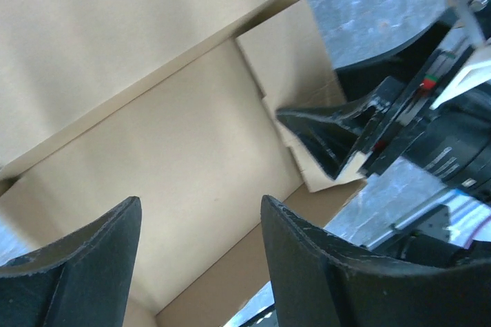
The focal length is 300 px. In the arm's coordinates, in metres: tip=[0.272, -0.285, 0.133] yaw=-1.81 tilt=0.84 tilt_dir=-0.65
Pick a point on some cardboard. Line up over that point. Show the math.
Cardboard: at (281, 45)
Where the gripper would land: (144, 171)
Offset right in the image ≈ 0.104 m
Offset up in the image ≈ 0.105 m
Image right, in the arm's axes = (cos(yaw), sin(yaw)) = (cos(-1.81), sin(-1.81)) = (-0.237, -0.972)
Image up, in the arm's axes = (-sin(yaw), cos(yaw)) = (0.972, -0.237)
Move = offset right · image right + offset up · image up = 0.104 · (-0.237, -0.972) + 0.105 · (0.972, -0.237) = (0.077, -0.126) m
Goal = tip + move = (0.272, -0.285) + (0.077, -0.126) = (0.349, -0.411) m
Distance to move = √(0.077² + (-0.126)²) = 0.148 m
Lined up to begin with (within 0.02 m)? 0.148 ≥ 0.02, so no
